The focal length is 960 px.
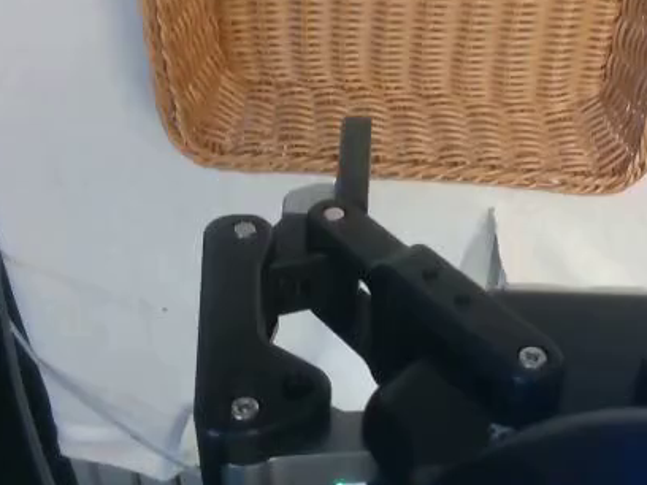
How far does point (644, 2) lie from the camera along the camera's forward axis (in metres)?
0.550

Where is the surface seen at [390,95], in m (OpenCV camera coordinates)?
(0.043, -0.093, 0.618)

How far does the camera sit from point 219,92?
612 mm

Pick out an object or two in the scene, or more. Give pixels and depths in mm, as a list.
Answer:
- basket (206, 113): 602 mm

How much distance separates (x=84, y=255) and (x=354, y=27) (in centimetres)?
30.2

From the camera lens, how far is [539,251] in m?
0.713

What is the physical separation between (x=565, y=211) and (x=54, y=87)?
35.8cm

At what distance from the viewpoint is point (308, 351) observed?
815 millimetres

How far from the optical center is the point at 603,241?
2.301 ft

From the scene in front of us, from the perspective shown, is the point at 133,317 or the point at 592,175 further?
the point at 133,317

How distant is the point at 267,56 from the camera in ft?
1.991

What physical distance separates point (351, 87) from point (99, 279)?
11.18 inches

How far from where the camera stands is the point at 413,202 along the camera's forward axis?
0.692m

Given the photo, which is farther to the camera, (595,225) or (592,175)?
(595,225)

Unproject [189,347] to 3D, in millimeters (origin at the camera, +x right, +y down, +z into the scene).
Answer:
(-114, 90, 832)

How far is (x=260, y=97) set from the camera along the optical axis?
0.621 m

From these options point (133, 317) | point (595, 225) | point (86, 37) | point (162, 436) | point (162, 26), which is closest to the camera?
point (162, 26)

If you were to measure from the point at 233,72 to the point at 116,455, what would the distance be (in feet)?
1.581
